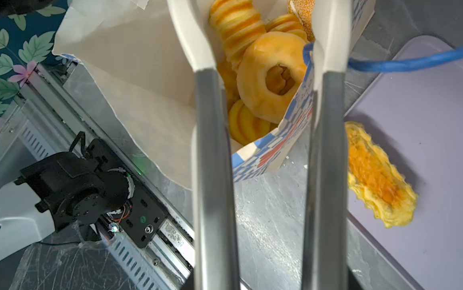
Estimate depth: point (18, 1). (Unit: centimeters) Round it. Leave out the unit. 18
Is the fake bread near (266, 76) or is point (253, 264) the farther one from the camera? point (253, 264)
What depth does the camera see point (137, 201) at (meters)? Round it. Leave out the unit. 0.50
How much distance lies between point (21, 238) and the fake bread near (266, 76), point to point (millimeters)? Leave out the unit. 331
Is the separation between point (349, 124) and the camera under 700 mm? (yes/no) yes
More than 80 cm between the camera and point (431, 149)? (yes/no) no
